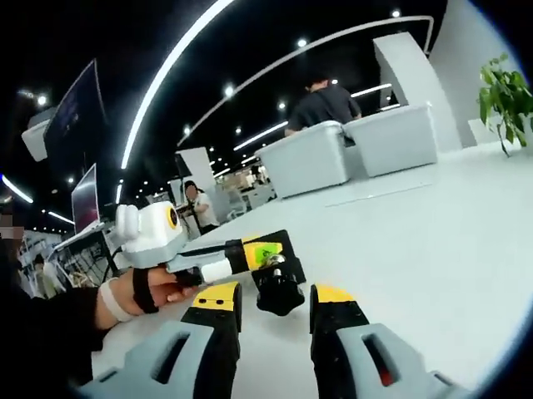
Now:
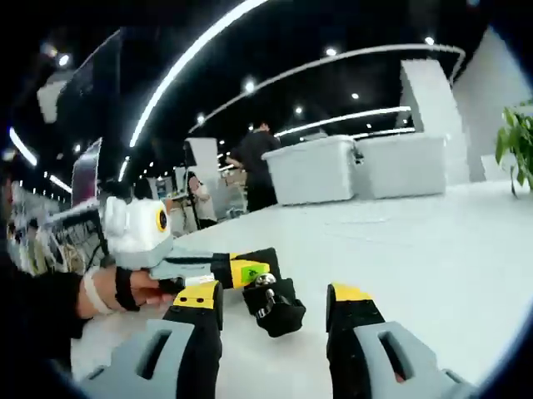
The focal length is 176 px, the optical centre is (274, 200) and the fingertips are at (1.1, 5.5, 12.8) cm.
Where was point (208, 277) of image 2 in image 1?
[223, 262]
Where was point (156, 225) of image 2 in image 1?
[168, 222]
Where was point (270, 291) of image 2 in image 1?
[277, 271]
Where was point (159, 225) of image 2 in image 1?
[170, 222]
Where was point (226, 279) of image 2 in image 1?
[241, 263]
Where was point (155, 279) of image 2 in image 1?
[172, 272]
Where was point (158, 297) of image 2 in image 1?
[177, 292]
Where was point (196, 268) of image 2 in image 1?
[211, 255]
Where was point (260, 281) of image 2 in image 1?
[271, 262]
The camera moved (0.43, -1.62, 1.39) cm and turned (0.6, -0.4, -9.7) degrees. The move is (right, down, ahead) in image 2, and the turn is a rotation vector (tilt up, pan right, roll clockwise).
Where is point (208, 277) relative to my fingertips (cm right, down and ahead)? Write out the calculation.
Match in image 1: (223, 262)
Lens distortion: too large to triangulate
Estimated depth ≈ 15.4 cm
Right of the camera ≈ -6.6 cm
Down from the camera ≈ 7.7 cm
Offset = (right, down, depth) − fingertips = (-6.6, 7.7, 15.4) − (1.1, 5.5, 12.8) = (-7.7, 2.2, 2.6) cm
Between the fingers? no
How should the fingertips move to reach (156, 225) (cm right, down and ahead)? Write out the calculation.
Match in image 1: (168, 222)
Lens distortion: too large to triangulate
Estimated depth ≈ 15.8 cm
Right of the camera ≈ -12.7 cm
Down from the camera ≈ 2.7 cm
Offset = (right, down, depth) − fingertips = (-12.7, 2.7, 15.8) − (1.1, 5.5, 12.8) = (-13.8, -2.8, 3.0) cm
Between the fingers? no
